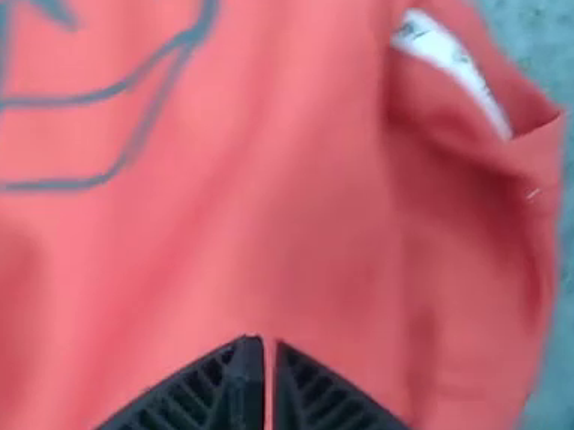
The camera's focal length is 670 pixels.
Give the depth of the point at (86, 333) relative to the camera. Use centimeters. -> around 16.9 centimeters
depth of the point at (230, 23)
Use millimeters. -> around 171 millimeters
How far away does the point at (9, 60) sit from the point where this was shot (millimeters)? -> around 176 millimeters
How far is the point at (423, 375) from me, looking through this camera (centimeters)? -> around 16.4 centimeters
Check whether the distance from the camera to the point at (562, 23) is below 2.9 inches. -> no
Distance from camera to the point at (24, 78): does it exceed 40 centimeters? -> no
